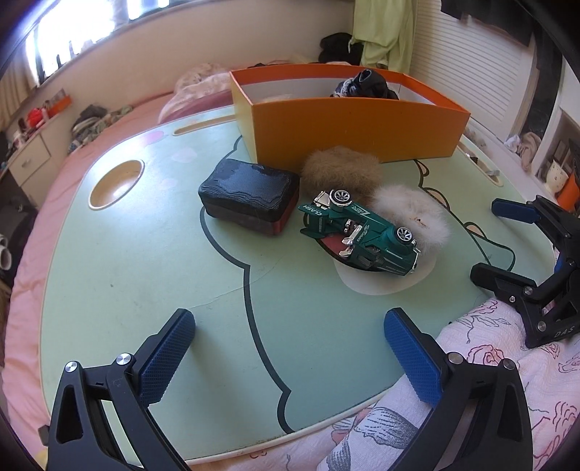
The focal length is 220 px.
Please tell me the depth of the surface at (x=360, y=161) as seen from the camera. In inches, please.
About 5.4 in.

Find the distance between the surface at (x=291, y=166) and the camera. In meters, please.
About 0.153 m.

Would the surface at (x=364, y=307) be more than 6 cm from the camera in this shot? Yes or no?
Yes.

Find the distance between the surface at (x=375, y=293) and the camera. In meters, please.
About 0.119 m.

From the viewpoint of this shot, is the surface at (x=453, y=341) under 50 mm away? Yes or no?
No.

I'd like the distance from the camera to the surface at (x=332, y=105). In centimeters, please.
About 12.0 cm.

